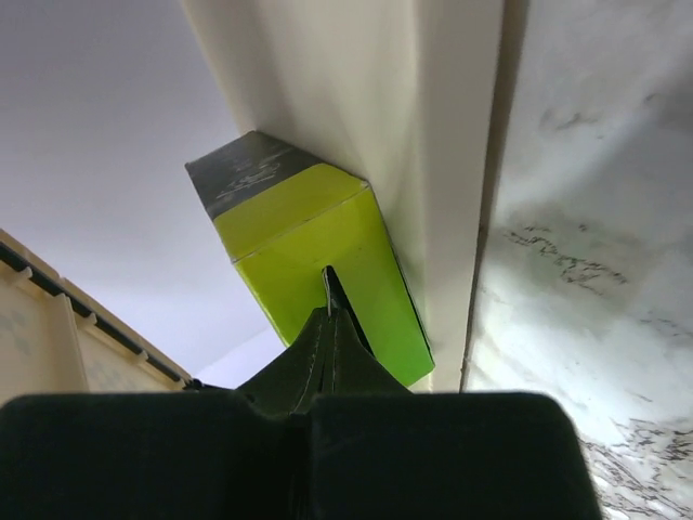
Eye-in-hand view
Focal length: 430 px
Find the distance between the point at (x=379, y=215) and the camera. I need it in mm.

151 millimetres

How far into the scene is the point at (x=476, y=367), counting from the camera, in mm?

240 millimetres

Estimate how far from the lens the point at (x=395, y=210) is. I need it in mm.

138 millimetres

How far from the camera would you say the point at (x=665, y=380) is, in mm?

113 millimetres

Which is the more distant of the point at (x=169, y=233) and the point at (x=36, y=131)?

the point at (x=169, y=233)

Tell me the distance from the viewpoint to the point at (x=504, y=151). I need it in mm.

121 millimetres

